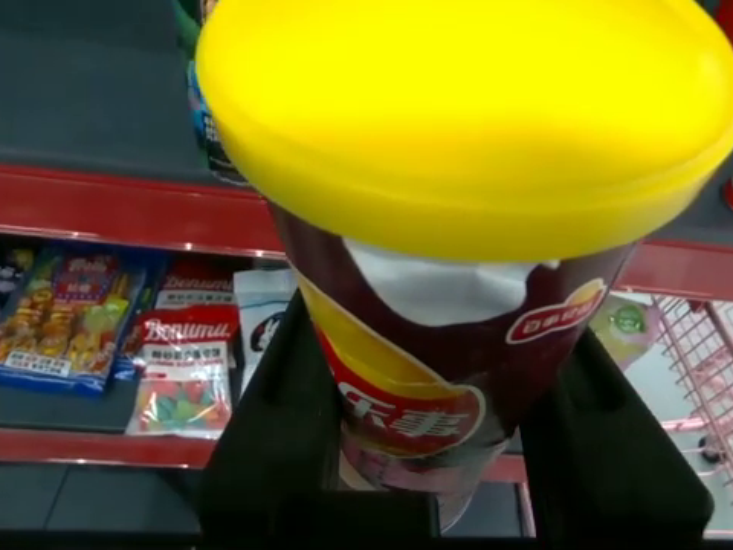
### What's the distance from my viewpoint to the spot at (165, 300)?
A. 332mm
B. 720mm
B.

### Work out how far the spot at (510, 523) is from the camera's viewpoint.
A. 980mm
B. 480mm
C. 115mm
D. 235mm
A.

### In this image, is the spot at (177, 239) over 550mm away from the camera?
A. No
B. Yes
A.

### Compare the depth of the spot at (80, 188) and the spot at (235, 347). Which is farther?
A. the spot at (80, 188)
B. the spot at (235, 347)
B.

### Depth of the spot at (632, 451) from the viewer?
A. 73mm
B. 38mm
A.

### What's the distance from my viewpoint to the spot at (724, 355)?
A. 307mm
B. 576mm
B.

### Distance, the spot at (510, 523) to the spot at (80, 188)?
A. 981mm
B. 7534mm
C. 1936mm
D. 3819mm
A.

